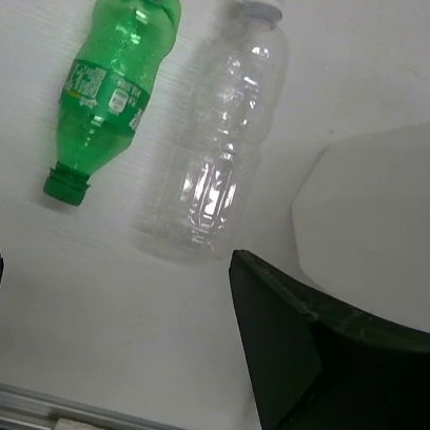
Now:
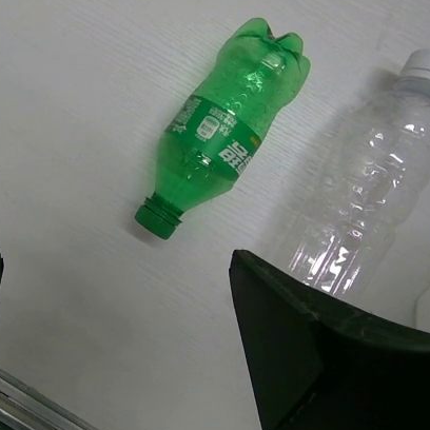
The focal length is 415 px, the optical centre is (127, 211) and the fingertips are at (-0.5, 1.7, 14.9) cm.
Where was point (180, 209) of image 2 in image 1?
[86, 173]
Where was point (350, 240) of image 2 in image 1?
[223, 163]
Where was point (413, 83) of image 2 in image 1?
[255, 9]
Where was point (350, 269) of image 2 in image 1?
[227, 188]
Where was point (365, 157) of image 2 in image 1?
[226, 85]
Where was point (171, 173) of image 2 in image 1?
[70, 139]
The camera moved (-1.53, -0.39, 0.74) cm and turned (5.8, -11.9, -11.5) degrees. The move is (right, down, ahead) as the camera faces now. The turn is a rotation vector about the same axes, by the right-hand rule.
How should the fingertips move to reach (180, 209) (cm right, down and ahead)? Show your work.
In image 1: (86, 173)
Lens distortion: small
Without the rotation = (86, 173) rotated by (-5.8, 11.9, 11.5) degrees = (176, 216)
Shift in y = 216 - 209 = 7 px, too small to triangulate
Depth by eye ≈ 29.1 cm
Right of the camera = (x - centre x) * depth / focal length = (180 - 127) * 29.1 / 415 = 3.7 cm
Down from the camera = (y - centre y) * depth / focal length = (209 - 211) * 29.1 / 415 = -0.1 cm
Offset = (right, down, depth) - fingertips = (3.7, -0.1, 29.1) - (-0.5, 1.7, 14.9) = (4.2, -1.8, 14.2) cm
If I closed now, would that point be between the fingertips? no
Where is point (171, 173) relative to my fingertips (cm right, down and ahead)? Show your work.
In image 1: (70, 139)
Lens distortion: small
Without the rotation = (70, 139) rotated by (-5.8, 11.9, 11.5) degrees = (167, 181)
Shift in y = 181 - 173 = 8 px, too small to triangulate
Depth by eye ≈ 28.1 cm
Right of the camera = (x - centre x) * depth / focal length = (171 - 127) * 28.1 / 415 = 3.0 cm
Down from the camera = (y - centre y) * depth / focal length = (173 - 211) * 28.1 / 415 = -2.6 cm
Offset = (right, down, depth) - fingertips = (3.0, -2.6, 28.1) - (-0.5, 1.7, 14.9) = (3.5, -4.3, 13.2) cm
If I closed now, would that point be between the fingertips? no
